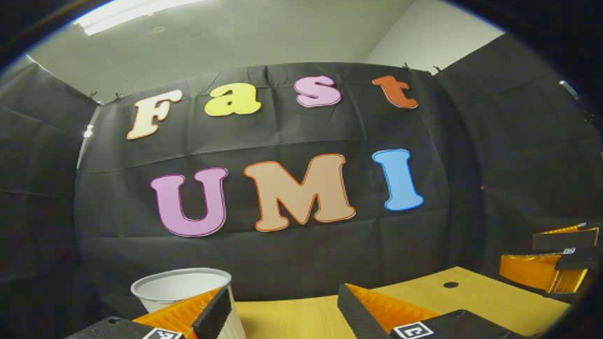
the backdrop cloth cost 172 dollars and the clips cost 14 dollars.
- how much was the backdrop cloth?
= the backdrop cloth was 172 dollars.
- Give me the depth of the square tags at <162, 336>. (Unit: inches) Just the number.
= 1.9
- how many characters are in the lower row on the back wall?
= three
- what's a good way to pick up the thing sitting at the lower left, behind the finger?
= grip it gently by the rim or sides and keep it upright so it doesn't get squashed or tipped.
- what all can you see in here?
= there are colorful letters on a black backdrop, a white cup-like container, a wooden table and some black and orange gripper fingers.
